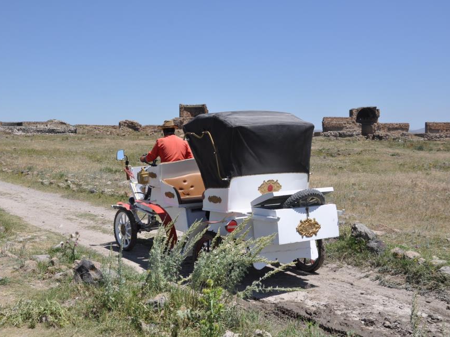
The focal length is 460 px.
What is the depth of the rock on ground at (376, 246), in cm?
736.7
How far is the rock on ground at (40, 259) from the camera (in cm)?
665.4
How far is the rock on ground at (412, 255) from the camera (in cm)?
687.5
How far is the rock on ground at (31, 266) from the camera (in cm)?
619.9
